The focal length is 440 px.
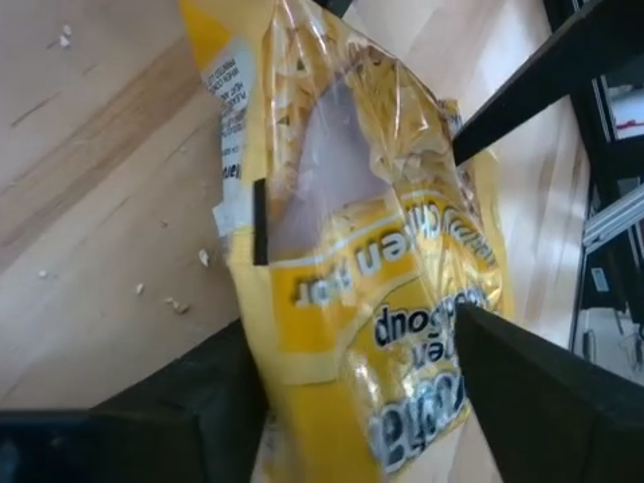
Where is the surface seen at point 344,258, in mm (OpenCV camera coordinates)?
(5, 3, 89)

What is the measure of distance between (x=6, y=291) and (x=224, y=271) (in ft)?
0.147

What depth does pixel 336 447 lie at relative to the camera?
8.3cm

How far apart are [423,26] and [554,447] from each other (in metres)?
0.187

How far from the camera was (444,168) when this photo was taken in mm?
132

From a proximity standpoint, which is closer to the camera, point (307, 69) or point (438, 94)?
point (307, 69)

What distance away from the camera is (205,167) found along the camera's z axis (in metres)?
0.106

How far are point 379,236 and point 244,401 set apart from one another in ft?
0.144

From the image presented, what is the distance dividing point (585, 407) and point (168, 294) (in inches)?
3.16

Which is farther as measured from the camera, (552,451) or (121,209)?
(121,209)

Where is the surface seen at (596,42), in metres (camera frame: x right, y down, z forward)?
(0.067, -0.049, 0.105)

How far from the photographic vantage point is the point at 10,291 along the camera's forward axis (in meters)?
0.075

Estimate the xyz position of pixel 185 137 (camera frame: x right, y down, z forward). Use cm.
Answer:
(-3.2, -2.4, 10.2)

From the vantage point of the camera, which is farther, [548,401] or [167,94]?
[167,94]

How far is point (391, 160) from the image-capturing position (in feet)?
0.367

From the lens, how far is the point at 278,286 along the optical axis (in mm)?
81

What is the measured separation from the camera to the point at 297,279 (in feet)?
0.268

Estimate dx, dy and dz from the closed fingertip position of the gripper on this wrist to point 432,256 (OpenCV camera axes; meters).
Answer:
(0.018, -0.016, 0.008)

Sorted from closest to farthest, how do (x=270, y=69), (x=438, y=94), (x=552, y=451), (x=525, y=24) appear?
(x=552, y=451) → (x=270, y=69) → (x=438, y=94) → (x=525, y=24)

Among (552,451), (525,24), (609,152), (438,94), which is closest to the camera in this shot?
(552,451)

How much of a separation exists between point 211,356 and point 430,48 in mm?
181

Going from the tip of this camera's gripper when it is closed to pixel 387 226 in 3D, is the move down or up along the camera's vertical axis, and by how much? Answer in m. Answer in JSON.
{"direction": "up", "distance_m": 0.024}

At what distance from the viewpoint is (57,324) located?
0.260ft

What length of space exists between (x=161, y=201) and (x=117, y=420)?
0.063 m

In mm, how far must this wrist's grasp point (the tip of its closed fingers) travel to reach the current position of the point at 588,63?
87

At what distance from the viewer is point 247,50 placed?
0.091 m

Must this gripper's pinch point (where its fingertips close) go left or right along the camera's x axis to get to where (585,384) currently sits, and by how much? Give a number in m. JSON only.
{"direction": "right", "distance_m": 0.028}
